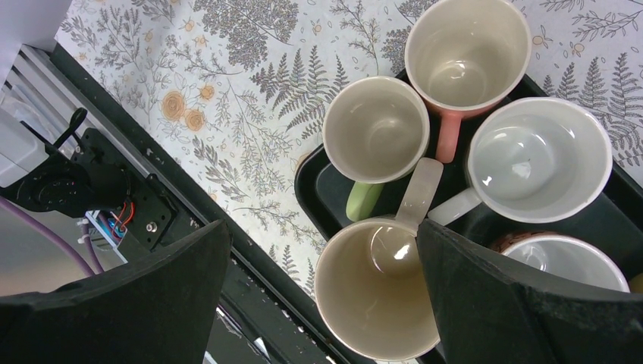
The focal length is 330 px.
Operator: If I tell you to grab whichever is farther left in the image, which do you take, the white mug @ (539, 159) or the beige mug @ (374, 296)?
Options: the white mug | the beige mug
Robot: the beige mug
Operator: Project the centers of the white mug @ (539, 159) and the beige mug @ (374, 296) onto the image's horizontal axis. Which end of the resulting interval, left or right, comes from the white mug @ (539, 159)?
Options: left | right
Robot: right
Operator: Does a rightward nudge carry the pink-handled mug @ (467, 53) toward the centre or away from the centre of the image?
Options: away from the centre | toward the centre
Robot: away from the centre
